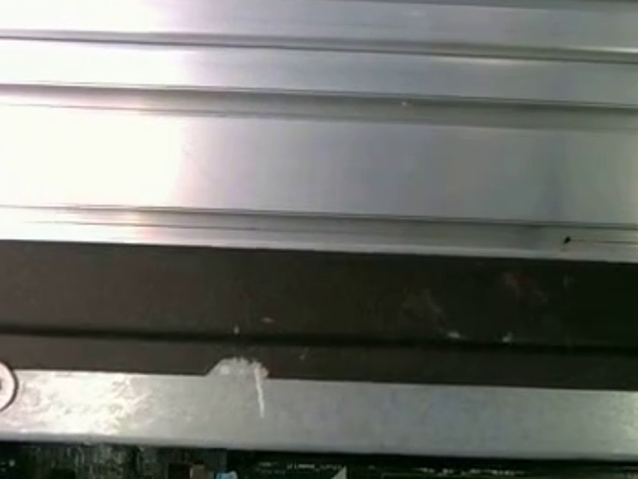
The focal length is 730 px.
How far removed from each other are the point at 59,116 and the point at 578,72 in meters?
0.171

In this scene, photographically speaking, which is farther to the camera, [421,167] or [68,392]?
[421,167]

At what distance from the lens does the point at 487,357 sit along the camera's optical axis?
0.065 m

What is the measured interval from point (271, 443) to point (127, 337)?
0.017 metres

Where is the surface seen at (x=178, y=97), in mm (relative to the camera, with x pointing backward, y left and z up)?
(-245, 45, 46)

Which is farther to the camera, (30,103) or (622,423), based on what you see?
(30,103)

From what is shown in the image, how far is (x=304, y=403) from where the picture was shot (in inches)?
2.64

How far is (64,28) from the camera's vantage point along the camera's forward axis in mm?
244

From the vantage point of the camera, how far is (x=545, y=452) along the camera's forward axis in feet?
0.212

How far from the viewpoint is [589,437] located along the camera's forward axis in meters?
0.064

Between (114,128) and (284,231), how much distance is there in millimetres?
64

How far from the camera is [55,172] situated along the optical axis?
0.808 feet

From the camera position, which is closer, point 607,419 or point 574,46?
point 607,419

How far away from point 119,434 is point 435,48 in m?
0.198

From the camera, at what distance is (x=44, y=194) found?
246mm

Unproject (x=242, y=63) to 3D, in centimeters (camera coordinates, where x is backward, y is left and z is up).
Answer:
(-24.3, 2.4, 5.7)

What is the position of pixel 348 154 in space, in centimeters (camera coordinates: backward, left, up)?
(-24.2, -1.0, 2.8)

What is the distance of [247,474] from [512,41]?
0.533ft

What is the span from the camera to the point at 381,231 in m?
0.241

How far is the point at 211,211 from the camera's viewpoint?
0.802 feet
